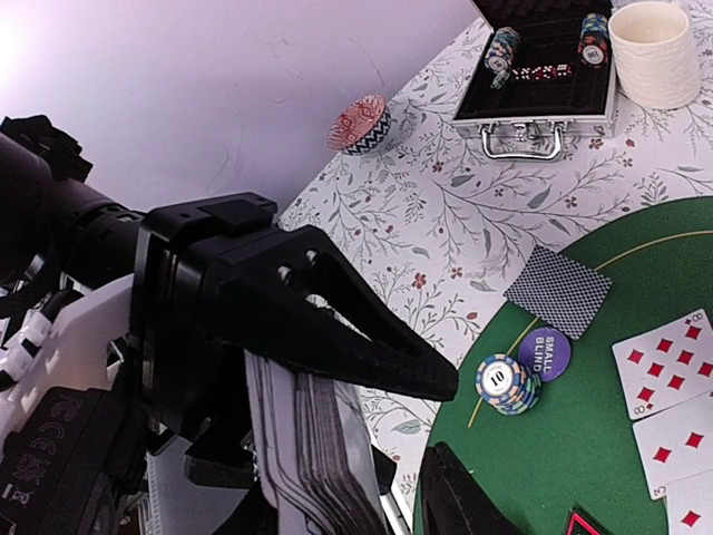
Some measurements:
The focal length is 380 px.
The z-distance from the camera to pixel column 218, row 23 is 0.52 m.
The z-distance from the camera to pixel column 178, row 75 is 0.54 m.
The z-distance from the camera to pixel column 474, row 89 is 0.46 m.
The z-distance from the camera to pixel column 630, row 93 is 0.31 m.
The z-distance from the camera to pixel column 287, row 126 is 0.67 m.
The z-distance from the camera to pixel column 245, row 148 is 0.67 m.
